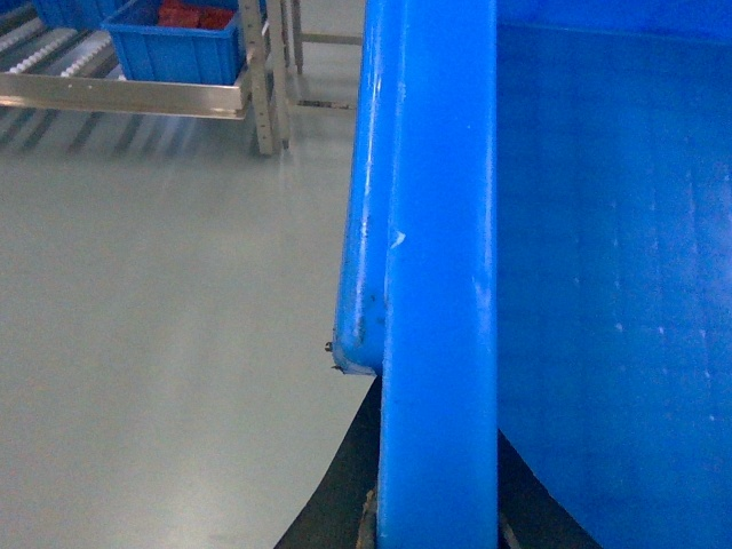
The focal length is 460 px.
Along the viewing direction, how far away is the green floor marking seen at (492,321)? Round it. Not in this picture.
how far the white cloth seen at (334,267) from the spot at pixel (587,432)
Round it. Not in this picture.
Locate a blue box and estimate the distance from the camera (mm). (183,52), 1289 millimeters
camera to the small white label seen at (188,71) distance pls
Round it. No small white label in view.
